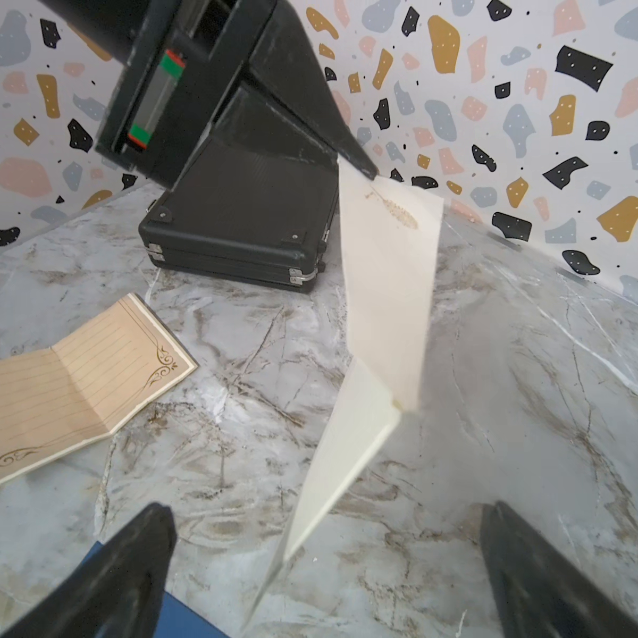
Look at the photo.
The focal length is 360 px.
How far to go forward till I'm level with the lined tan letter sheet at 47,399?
Approx. 19.8 cm.
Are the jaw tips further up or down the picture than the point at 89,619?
Up.
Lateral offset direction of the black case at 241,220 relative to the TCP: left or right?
Left.
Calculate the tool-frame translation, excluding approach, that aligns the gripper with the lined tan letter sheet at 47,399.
Left: 26.2 cm and down: 12.2 cm.
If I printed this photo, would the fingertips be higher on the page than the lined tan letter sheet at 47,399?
No.
